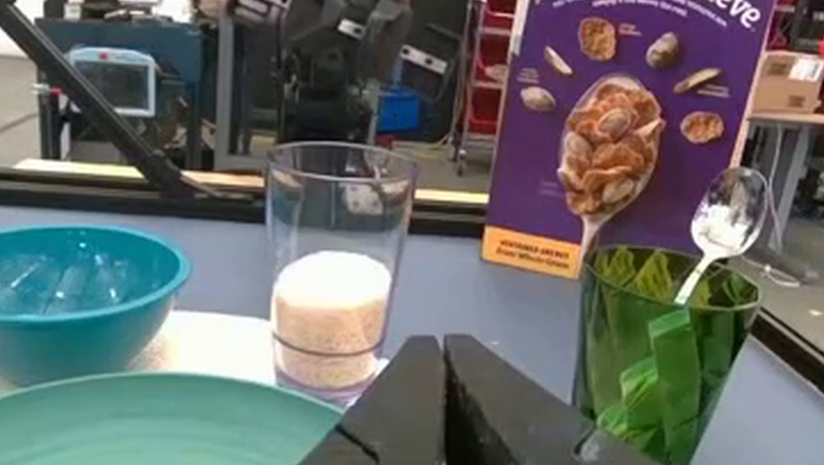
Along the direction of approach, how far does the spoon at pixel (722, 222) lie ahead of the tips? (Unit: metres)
0.28 m
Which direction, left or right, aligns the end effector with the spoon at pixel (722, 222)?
Right
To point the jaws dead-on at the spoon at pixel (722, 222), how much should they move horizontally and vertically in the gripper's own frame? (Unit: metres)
Right: 0.18 m and down: 0.08 m
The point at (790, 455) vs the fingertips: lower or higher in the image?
Lower
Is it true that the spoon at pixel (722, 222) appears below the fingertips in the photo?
No
